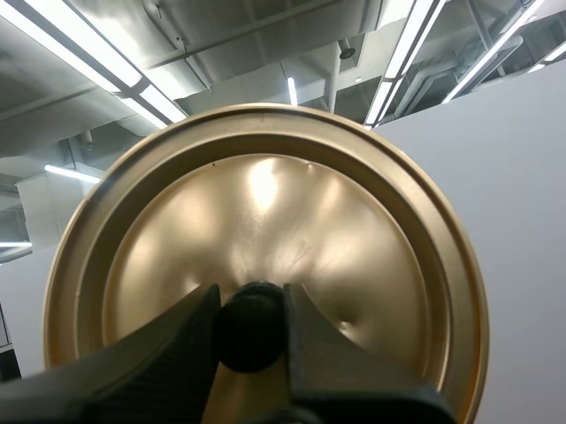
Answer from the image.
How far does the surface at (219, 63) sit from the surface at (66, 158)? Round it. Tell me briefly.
2.3 meters
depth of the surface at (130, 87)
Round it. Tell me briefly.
About 1.9 meters.
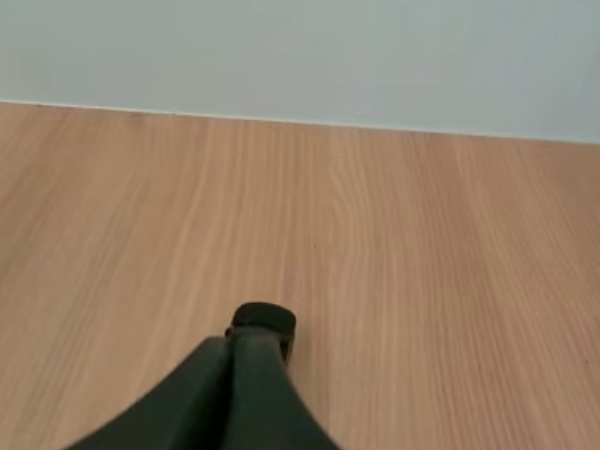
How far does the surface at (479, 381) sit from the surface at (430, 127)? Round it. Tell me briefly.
0.2 meters
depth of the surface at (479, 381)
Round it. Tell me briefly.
About 0.3 meters.
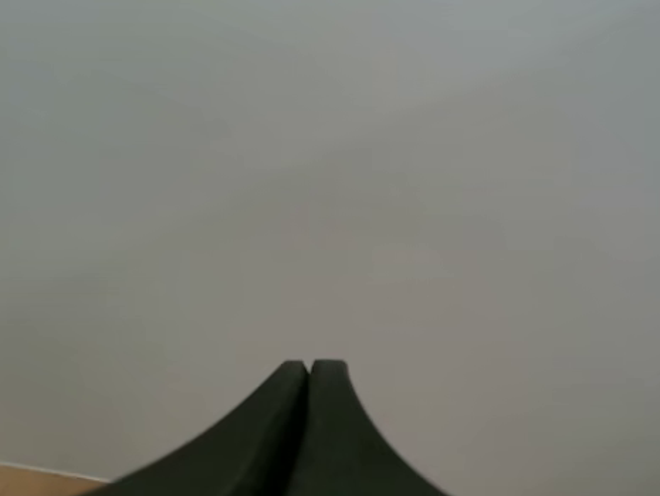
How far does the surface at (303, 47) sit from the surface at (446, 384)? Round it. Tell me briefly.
0.2 meters
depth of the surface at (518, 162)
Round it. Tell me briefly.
About 0.3 meters.
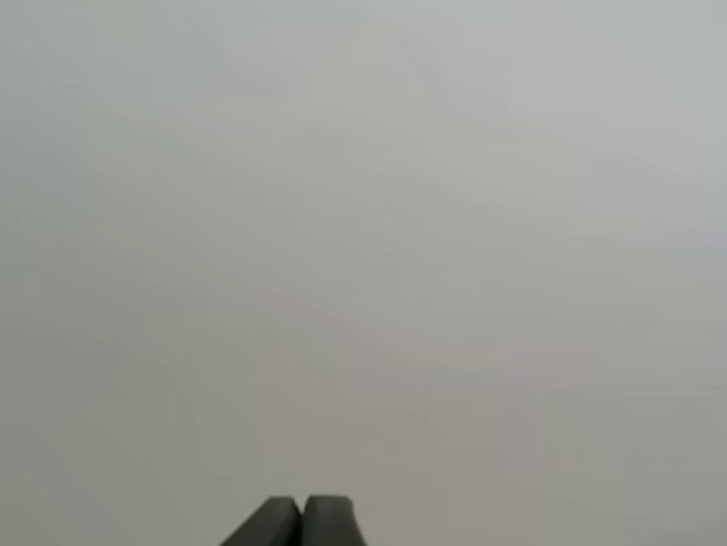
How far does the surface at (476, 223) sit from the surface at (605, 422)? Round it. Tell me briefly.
0.1 meters
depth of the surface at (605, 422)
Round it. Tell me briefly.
About 0.4 meters.
